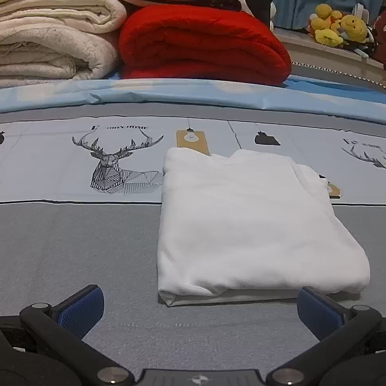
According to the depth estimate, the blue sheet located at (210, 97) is 811 mm from the camera.
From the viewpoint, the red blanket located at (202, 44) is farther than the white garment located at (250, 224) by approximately 516 mm.
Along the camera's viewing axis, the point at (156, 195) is 464 mm out.
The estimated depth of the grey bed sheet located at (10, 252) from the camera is 342 mm.
